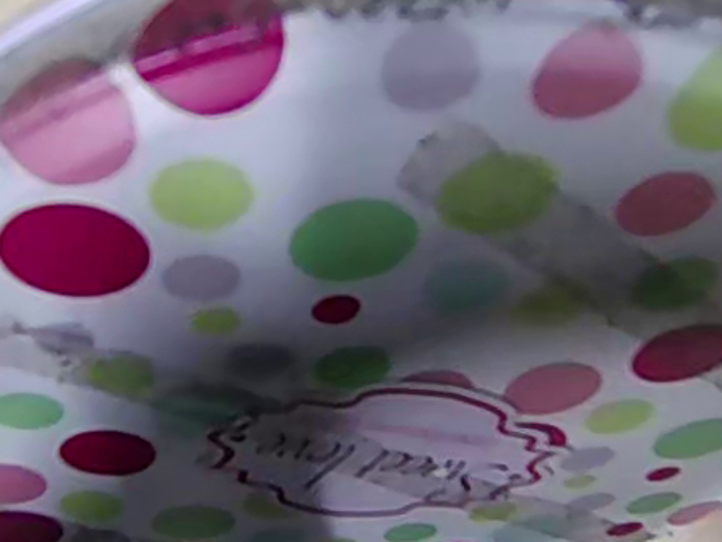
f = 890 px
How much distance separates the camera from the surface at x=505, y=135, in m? 0.067 m
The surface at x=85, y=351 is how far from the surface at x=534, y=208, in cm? 3.8 cm
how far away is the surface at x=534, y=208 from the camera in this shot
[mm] 67 mm
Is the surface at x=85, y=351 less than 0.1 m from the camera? yes
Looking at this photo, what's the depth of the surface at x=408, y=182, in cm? 6.3 cm
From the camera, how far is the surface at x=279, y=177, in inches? 2.4 in
